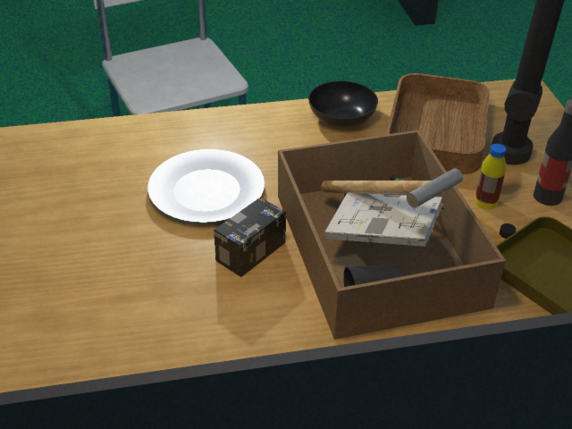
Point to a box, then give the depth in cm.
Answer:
(249, 236), 147.9 cm

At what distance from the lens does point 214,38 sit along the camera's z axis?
4.100 meters

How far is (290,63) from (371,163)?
2327 millimetres

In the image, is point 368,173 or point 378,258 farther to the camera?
point 368,173

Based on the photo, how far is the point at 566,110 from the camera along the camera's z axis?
61.40 inches

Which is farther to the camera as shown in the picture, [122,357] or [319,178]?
[319,178]

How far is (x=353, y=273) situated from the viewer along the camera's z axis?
141.1cm

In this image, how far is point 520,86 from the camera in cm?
168.3

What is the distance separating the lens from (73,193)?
5.560ft

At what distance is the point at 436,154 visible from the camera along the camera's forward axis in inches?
68.53

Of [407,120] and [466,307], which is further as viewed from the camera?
[407,120]

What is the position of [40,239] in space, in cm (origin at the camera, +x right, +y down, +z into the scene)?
(-48.0, 4.8, 158.7)

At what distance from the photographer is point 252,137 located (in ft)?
6.088

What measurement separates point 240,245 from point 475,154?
23.02 inches

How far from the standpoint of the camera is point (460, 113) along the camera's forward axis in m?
1.936

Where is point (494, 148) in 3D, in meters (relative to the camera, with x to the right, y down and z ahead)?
(0.411, -0.129, 1.597)

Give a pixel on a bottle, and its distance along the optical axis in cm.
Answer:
(491, 178), 161.9 cm

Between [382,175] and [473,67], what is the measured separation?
93.99 inches

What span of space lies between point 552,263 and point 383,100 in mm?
629
